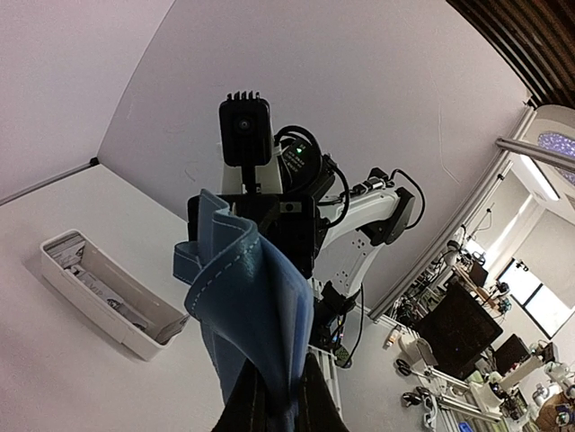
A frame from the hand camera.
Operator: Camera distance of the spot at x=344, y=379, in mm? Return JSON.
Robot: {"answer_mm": 645}
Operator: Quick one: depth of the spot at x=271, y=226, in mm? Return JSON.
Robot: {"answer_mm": 227}
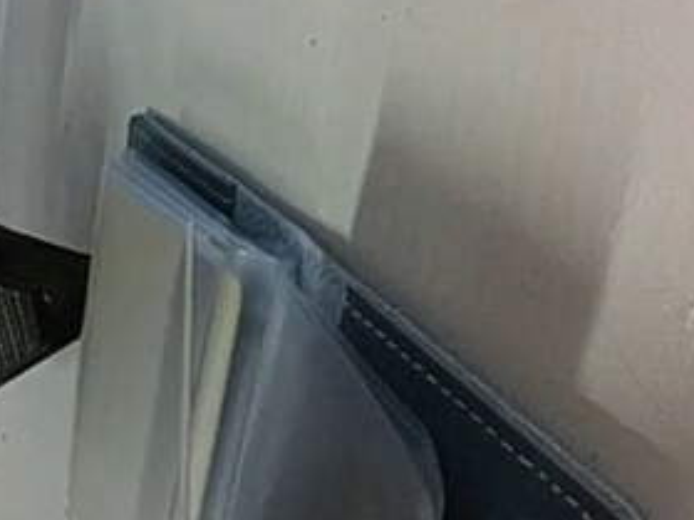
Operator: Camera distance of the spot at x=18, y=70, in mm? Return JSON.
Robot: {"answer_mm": 310}
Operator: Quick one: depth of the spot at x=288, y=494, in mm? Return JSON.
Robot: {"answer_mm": 118}
